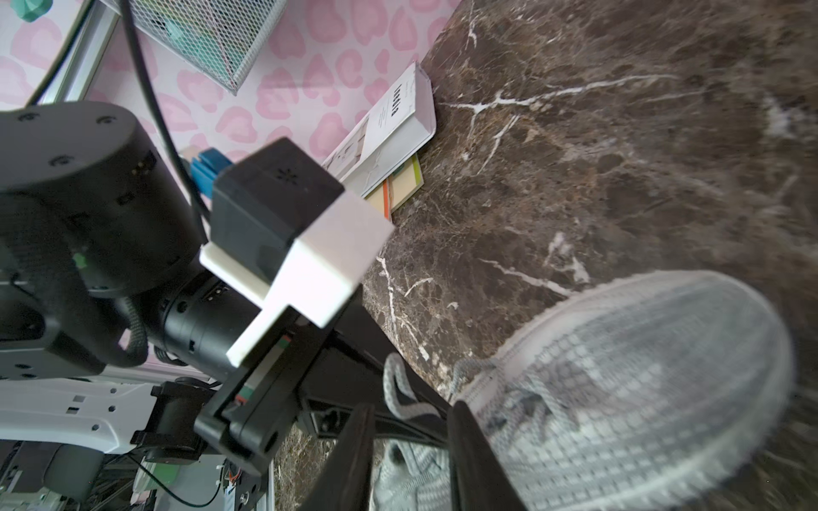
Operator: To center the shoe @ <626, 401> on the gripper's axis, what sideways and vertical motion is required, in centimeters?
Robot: right: 9.8, down: 2.4
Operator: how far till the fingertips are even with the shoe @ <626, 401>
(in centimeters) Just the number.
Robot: 2.6
